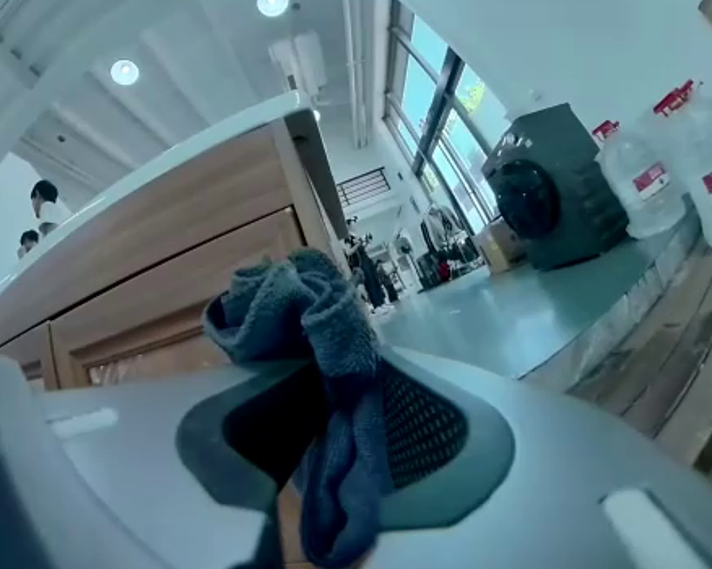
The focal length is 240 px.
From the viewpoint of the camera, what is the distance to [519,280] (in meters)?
1.591

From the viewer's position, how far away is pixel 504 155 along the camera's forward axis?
3.989 feet

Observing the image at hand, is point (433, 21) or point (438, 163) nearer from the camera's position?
point (433, 21)

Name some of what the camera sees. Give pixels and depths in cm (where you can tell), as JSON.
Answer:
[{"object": "cabinet", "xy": [158, 244], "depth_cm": 14.9}, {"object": "cloth", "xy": [316, 311]}]

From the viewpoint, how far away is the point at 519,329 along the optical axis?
828 mm

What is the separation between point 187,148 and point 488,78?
115.28 inches

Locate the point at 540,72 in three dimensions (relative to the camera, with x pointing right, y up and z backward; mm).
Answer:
(1546, 1629, -1228)

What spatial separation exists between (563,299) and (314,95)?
6501 millimetres

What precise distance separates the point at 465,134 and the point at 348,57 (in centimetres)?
309.7

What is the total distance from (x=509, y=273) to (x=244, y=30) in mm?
6224

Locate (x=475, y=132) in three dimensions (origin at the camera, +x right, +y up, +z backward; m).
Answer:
(1.718, 2.068, -2.808)

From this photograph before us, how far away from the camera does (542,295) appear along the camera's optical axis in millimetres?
1017

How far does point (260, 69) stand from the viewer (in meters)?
4.121

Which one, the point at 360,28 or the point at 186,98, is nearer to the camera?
the point at 360,28

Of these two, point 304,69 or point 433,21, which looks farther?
point 304,69

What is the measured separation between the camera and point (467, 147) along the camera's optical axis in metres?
3.177

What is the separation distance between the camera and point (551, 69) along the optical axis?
3.671ft

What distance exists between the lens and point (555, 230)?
1.164m
